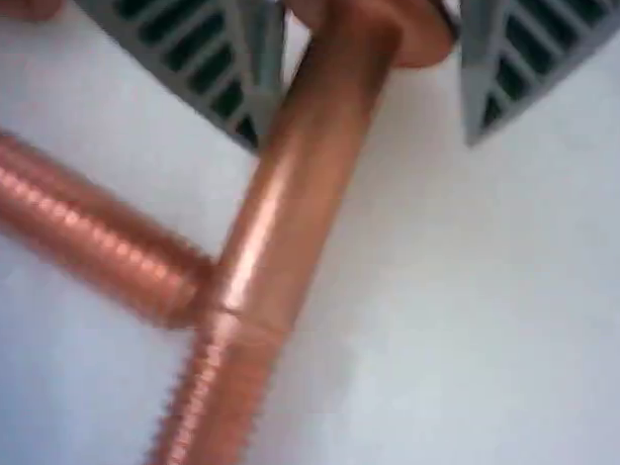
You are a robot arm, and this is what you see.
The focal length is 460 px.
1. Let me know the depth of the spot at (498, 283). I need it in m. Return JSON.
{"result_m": 0.132}
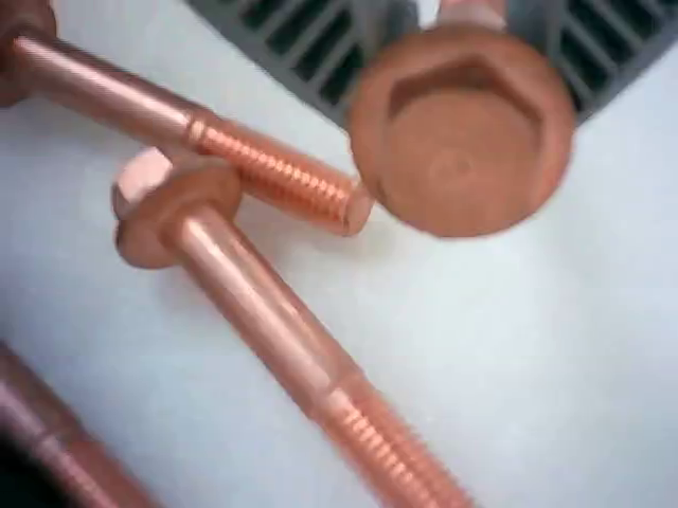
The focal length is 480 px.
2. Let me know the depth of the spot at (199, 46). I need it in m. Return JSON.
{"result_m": 0.128}
